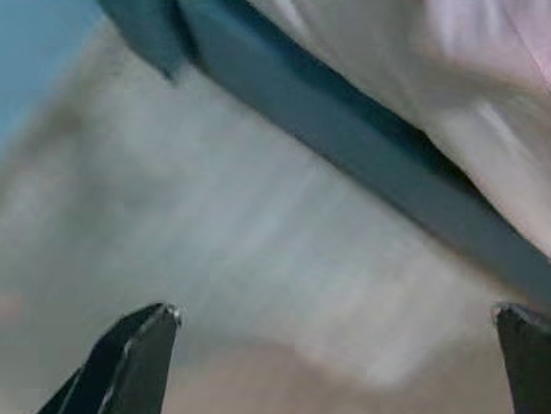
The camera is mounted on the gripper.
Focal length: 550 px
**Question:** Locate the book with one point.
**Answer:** no book in view

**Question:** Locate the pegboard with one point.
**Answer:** no pegboard in this image

**Question:** The spot at pixel <122, 146> — depth?
**Answer:** 0.710 m

